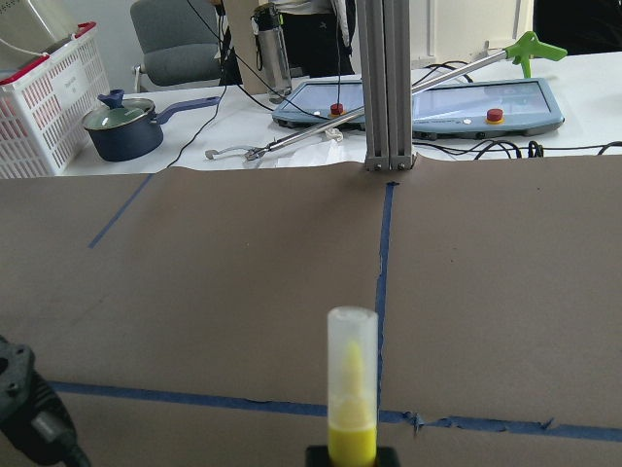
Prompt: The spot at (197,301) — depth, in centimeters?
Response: 50 centimeters

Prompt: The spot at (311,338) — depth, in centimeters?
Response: 44 centimeters

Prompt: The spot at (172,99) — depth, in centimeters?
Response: 135 centimeters

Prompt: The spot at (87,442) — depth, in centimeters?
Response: 38 centimeters

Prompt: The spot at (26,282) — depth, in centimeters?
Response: 57 centimeters

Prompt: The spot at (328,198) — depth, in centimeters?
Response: 62 centimeters

